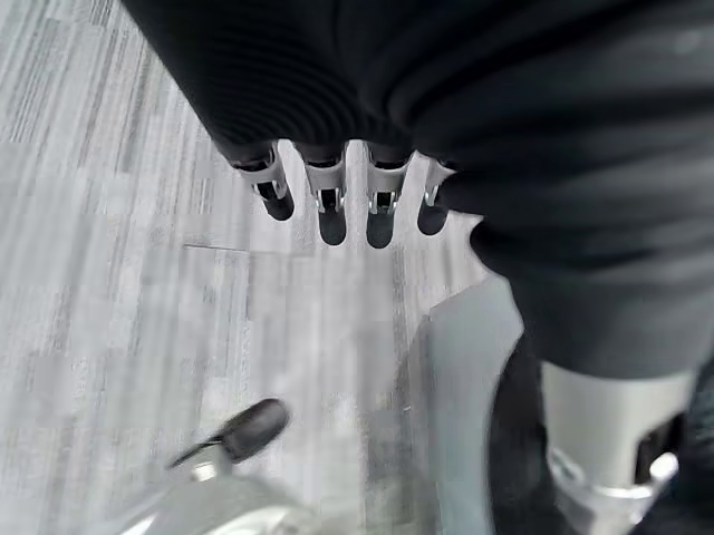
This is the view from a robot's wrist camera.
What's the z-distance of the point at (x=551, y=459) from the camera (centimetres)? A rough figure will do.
10cm
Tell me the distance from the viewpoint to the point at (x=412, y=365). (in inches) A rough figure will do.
26in
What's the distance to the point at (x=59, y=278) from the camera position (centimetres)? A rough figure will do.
55cm
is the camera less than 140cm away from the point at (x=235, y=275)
yep
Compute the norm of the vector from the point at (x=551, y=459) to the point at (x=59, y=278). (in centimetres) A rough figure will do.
71cm
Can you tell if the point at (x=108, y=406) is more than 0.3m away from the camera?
yep
